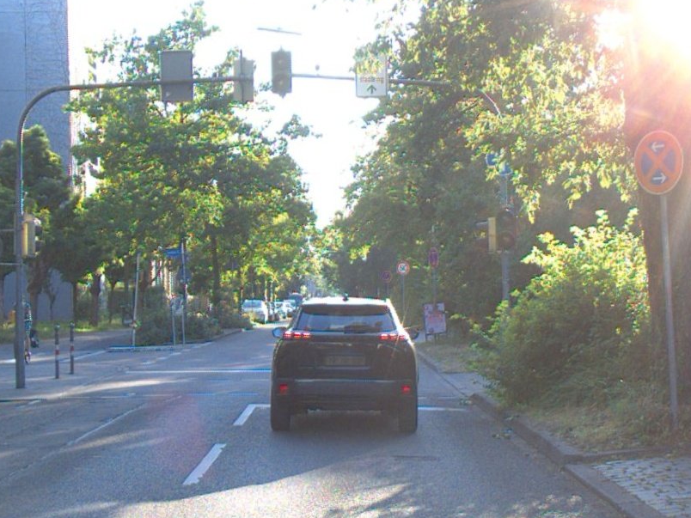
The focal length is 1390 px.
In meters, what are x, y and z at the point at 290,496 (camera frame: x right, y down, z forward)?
(-0.44, 1.82, 11.14)

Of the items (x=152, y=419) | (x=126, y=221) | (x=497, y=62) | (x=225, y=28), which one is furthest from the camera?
(x=225, y=28)

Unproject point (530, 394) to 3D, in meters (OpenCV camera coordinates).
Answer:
(2.49, 1.73, 18.52)

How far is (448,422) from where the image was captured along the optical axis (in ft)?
60.7

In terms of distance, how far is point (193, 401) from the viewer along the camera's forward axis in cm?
2214

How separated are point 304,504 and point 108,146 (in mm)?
45412

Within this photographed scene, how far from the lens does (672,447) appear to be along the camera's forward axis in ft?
43.5

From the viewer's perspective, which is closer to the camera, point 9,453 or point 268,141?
point 9,453

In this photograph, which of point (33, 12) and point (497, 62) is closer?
point (497, 62)

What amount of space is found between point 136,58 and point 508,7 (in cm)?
4440

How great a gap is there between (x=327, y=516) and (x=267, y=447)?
16.1 ft

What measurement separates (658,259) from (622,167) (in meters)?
1.51

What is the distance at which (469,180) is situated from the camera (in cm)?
3825

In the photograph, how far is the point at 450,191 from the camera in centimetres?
4286

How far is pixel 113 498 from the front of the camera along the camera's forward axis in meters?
11.0

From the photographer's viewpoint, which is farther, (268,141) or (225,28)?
(225,28)

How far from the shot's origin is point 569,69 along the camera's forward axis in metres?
14.6

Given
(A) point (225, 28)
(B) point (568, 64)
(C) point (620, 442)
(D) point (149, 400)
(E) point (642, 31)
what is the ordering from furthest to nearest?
1. (A) point (225, 28)
2. (D) point (149, 400)
3. (B) point (568, 64)
4. (C) point (620, 442)
5. (E) point (642, 31)

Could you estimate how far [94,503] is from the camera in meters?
10.7

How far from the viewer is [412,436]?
16.2 m

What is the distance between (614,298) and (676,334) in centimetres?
305

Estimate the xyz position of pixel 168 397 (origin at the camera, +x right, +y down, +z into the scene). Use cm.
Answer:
(-299, 222, 2335)

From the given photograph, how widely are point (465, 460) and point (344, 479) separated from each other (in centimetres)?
219
